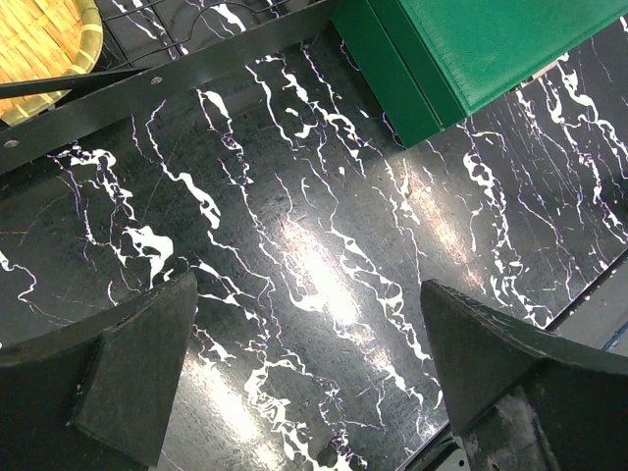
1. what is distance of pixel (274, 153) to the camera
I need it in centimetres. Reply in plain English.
33.3 centimetres.
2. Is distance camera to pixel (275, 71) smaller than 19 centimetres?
No
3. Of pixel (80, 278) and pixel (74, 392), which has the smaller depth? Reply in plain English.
Pixel (74, 392) is in front.
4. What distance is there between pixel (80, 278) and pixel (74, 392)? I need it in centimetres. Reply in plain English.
roughly 25.2 centimetres
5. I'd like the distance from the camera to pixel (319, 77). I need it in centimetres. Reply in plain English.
Roughly 34.7 centimetres.
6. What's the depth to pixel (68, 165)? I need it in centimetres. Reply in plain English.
Approximately 28.8 centimetres.
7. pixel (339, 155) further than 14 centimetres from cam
Yes
